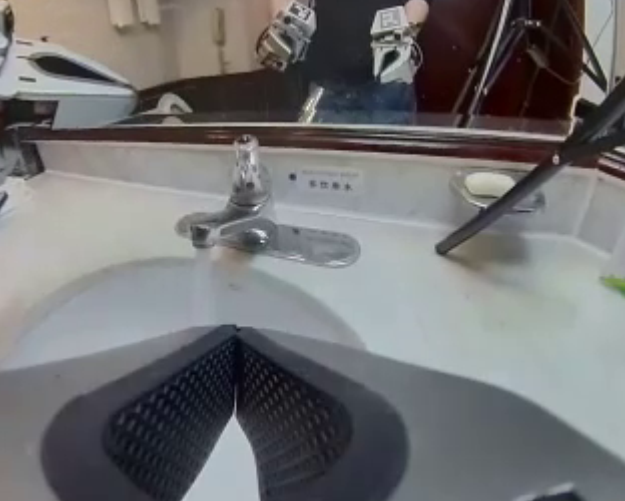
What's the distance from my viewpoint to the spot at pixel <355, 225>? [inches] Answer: The depth is 17.4 inches.
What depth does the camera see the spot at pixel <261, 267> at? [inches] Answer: It's roughly 14.9 inches from the lens.
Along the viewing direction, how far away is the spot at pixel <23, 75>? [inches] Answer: It's 4.4 inches away.
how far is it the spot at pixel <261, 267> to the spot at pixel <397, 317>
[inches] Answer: Somewhere around 6.5 inches.
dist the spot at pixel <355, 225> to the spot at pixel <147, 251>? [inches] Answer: Close to 11.9 inches.
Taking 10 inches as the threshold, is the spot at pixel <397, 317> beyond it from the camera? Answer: yes
